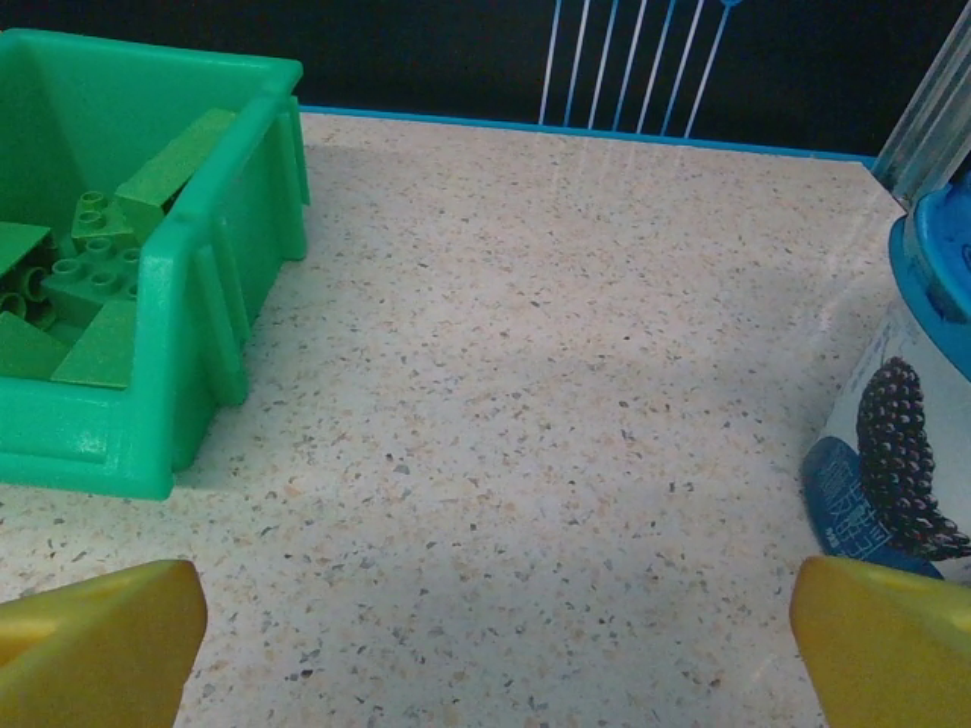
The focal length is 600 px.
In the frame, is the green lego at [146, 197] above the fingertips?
Yes
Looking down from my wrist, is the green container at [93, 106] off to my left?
Yes
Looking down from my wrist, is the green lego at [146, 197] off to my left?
Yes
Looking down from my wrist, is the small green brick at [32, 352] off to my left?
Yes
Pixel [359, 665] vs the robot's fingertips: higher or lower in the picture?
Lower
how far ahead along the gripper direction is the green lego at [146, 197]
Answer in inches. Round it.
About 6 inches
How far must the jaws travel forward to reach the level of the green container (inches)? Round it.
About 8 inches
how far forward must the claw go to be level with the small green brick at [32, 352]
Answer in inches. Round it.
About 4 inches
